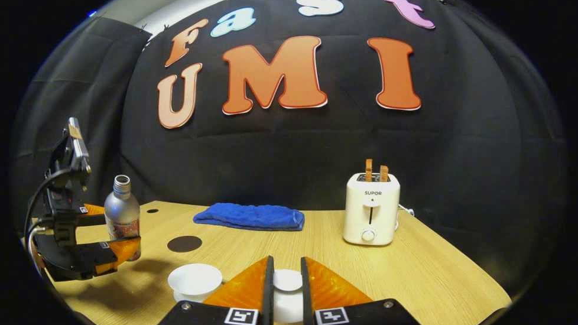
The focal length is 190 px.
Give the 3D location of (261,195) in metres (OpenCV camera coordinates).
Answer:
(-0.097, 0.134, 0.651)

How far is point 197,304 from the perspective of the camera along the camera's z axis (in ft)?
0.20

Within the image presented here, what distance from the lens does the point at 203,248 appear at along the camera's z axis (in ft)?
1.23

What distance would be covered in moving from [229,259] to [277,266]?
108mm

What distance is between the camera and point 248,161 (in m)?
0.64

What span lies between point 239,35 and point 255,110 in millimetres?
408

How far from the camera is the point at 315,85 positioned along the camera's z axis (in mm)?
537

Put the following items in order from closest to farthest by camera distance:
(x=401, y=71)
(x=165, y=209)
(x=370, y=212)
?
(x=370, y=212) < (x=401, y=71) < (x=165, y=209)

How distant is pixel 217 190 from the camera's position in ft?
2.25

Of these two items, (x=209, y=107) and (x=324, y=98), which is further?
(x=209, y=107)

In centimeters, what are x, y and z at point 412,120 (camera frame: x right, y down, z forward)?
(36.8, -15.1, 46.6)

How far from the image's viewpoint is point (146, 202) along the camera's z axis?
2.602ft

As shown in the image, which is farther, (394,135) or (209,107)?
(209,107)

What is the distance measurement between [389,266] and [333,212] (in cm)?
34.8

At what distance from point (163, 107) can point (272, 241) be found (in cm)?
82.1

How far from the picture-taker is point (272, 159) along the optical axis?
0.62m

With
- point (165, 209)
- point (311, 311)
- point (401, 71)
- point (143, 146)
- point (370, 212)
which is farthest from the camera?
point (143, 146)

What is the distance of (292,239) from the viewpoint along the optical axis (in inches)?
17.18

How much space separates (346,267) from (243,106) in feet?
2.01

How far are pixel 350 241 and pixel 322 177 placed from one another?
261mm

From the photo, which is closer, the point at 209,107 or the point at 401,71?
the point at 401,71

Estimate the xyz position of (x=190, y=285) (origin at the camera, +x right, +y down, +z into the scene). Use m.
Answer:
(-0.136, 0.189, 0.180)

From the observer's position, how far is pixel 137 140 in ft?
2.52
